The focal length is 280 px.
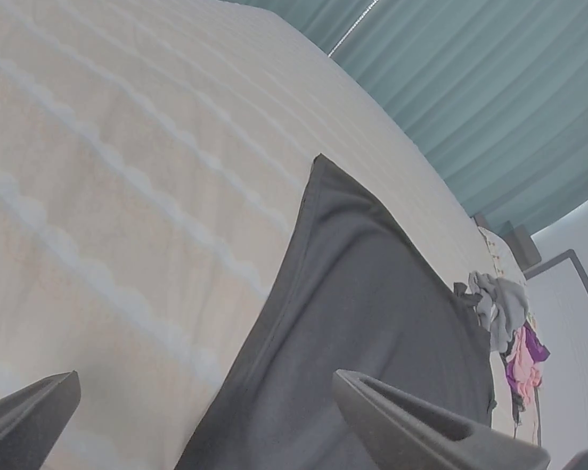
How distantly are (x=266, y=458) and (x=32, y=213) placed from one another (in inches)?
8.40

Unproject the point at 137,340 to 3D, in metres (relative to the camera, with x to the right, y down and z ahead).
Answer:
(-0.084, 0.061, 0.131)

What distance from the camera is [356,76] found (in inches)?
58.97

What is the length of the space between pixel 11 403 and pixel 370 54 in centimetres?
179.1

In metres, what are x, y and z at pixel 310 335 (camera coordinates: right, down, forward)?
(0.016, 0.081, 0.222)

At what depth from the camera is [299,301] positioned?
0.232 meters

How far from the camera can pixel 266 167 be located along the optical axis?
30.2cm

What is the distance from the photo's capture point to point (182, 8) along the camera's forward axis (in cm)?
44.9

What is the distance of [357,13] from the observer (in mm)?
1292

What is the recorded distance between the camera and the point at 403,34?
130.3 centimetres

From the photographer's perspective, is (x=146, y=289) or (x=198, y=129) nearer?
(x=146, y=289)

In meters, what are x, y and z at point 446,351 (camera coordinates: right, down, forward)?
(0.243, 0.171, 0.404)

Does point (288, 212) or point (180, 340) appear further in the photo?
point (288, 212)

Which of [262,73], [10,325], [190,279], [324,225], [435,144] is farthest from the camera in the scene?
[435,144]

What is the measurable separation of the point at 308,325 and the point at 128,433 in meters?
0.155

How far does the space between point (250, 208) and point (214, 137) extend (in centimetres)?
8.8

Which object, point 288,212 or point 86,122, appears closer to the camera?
point 86,122

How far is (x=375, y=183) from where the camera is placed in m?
0.525

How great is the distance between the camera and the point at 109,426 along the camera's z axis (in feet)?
0.331

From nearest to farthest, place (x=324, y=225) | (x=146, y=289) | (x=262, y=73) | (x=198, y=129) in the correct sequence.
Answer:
1. (x=146, y=289)
2. (x=198, y=129)
3. (x=324, y=225)
4. (x=262, y=73)

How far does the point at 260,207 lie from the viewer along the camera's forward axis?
261mm

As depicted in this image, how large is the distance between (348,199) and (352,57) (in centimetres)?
143.4

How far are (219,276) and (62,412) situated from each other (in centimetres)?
13.7
